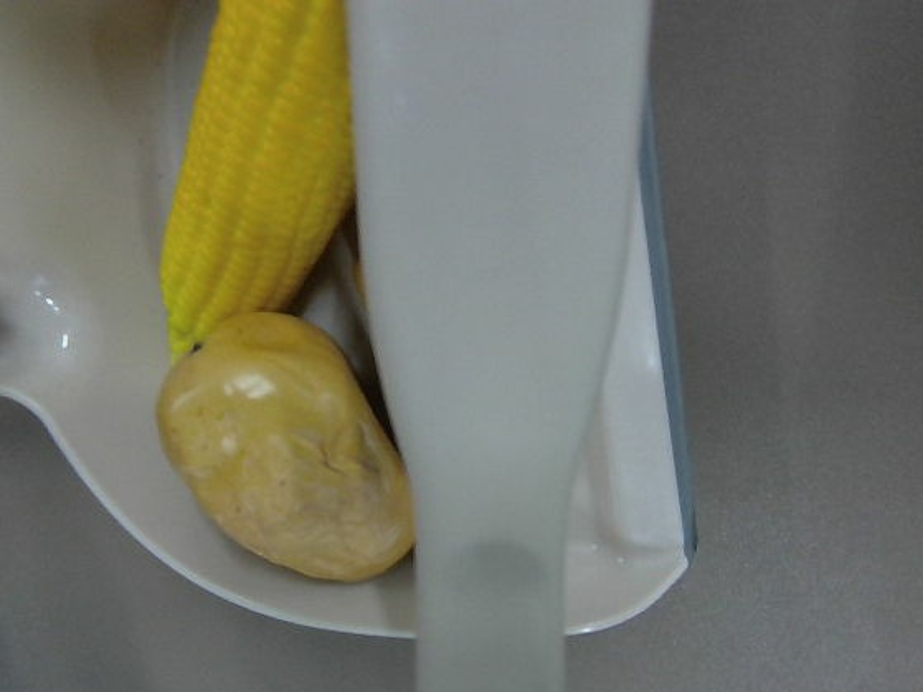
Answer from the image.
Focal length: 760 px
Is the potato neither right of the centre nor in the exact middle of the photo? yes
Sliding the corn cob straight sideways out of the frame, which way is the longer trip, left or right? right
